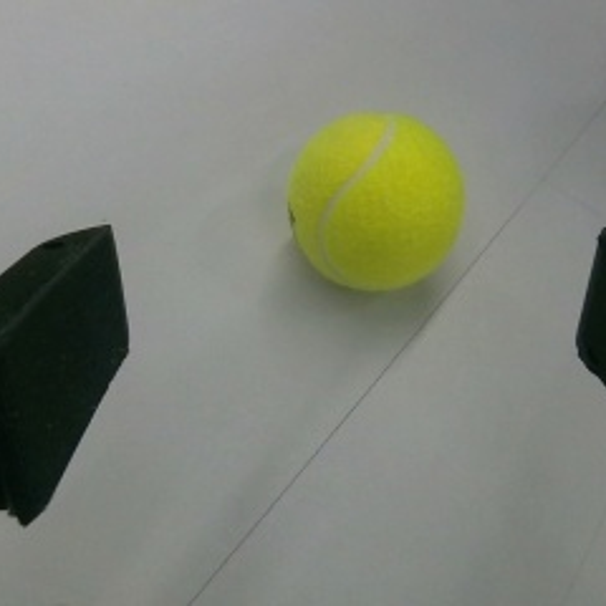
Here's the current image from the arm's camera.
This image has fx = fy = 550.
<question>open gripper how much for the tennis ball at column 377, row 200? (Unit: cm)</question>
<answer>around 6.2 centimeters</answer>
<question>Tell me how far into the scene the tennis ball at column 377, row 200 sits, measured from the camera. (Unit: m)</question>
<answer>around 0.180 meters</answer>
